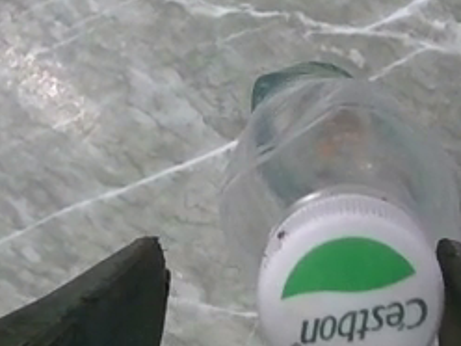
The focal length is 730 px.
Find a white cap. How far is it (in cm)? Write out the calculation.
Pixel: (352, 287)
Opposite edges: (259, 291), (443, 291)
Span in the image = 443 - 259 = 184 px
True span ≈ 3.0 cm
Distance = focal length × true span / span in the image = 730 × 3.0 / 184 = 11.9 cm
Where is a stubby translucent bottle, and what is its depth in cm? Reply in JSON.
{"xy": [339, 190], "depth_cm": 12.5}
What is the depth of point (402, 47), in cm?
33.7
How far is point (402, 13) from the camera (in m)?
0.334
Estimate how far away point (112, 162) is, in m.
0.352
